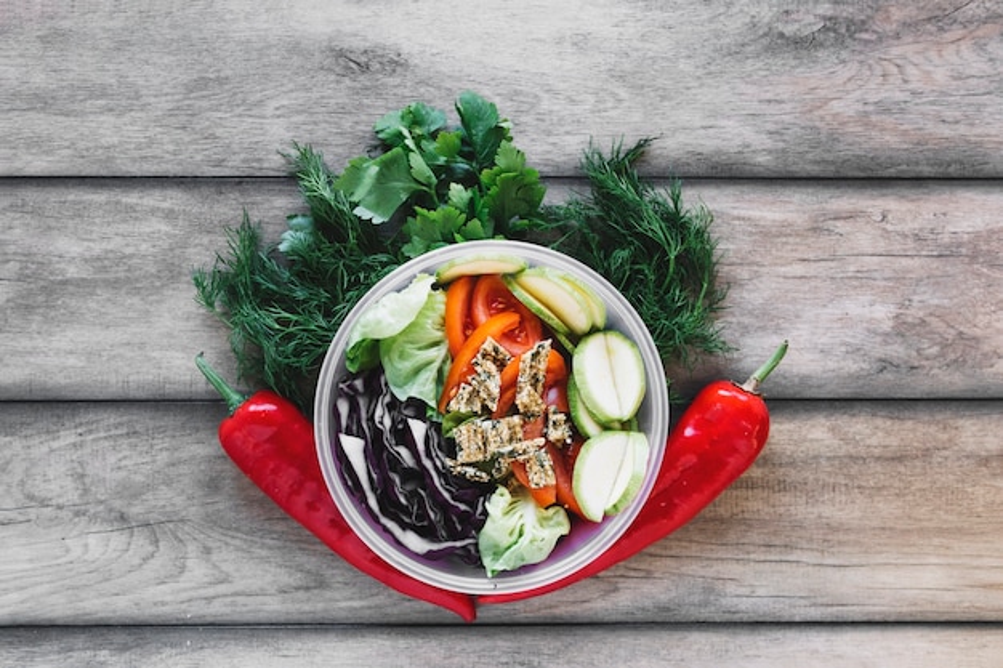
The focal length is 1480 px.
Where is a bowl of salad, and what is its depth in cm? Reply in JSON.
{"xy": [491, 417], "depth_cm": 65.0}
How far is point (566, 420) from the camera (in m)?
0.657
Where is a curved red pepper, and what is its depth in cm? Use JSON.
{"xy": [688, 470], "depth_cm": 68.4}
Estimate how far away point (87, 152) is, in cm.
71.2
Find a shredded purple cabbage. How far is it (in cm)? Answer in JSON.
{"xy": [404, 470], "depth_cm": 66.0}
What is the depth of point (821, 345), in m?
0.720
